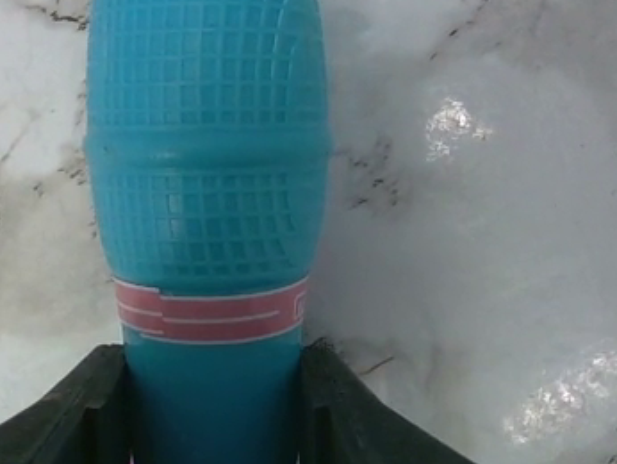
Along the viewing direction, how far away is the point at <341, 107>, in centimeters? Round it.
15
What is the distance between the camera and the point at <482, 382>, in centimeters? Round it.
16
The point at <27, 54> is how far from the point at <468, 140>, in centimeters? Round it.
10
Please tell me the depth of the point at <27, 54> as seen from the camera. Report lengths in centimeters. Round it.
15
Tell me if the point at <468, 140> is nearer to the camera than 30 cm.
Yes.
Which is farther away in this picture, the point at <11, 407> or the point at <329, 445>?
point at <11, 407>
